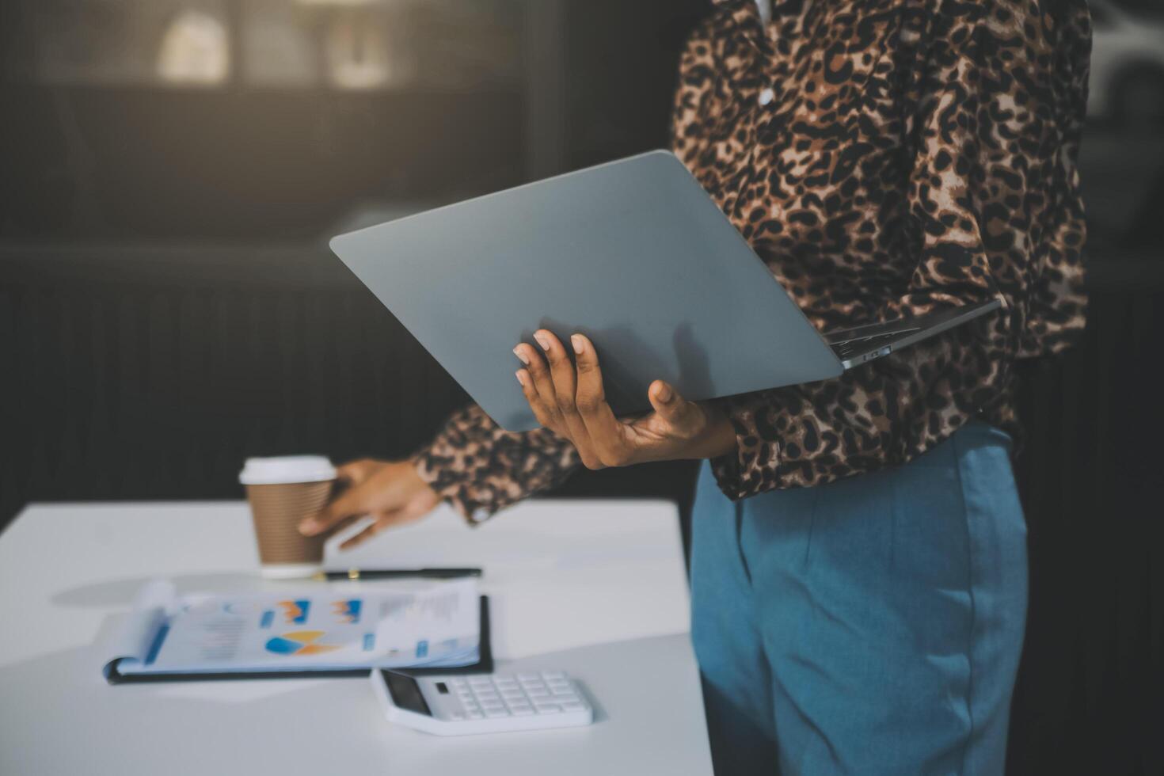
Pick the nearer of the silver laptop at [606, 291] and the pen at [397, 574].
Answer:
silver laptop
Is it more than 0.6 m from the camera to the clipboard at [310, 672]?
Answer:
yes
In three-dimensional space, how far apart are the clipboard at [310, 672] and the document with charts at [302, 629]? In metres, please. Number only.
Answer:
0.09
